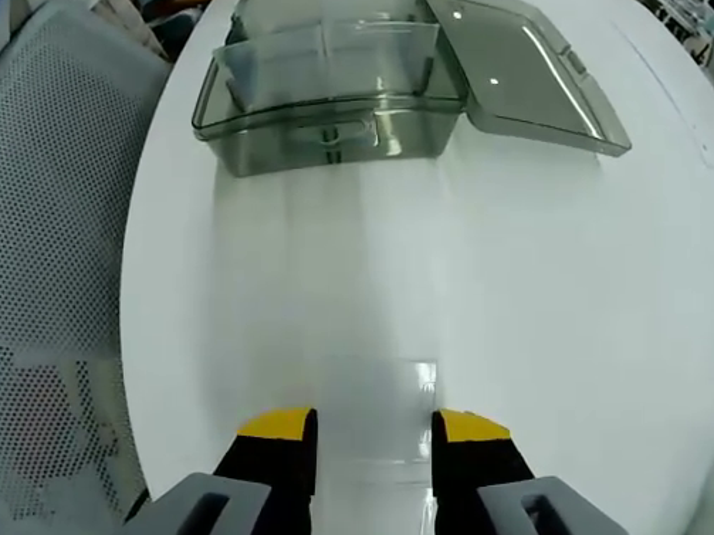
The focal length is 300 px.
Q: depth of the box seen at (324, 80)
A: Roughly 16.1 cm.
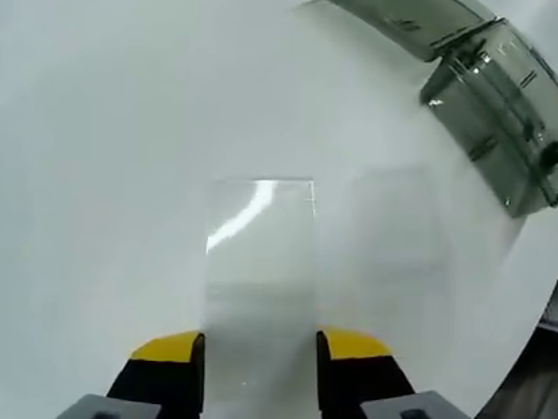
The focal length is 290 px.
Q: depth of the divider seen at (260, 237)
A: Roughly 13.6 cm.
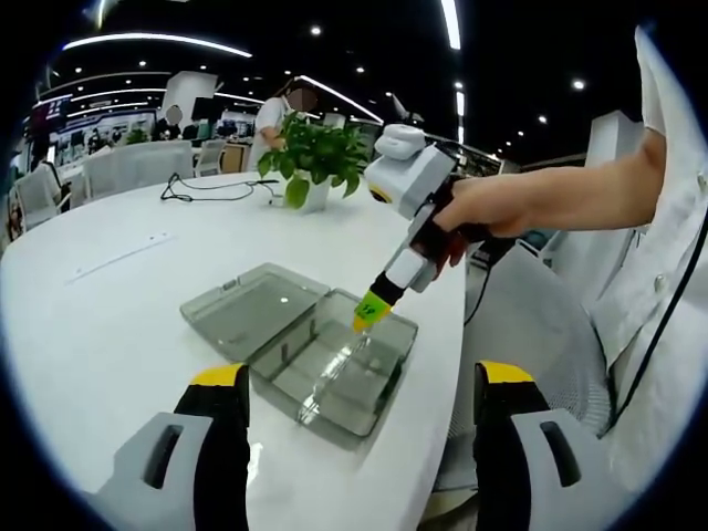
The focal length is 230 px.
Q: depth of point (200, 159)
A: Roughly 202.9 cm.
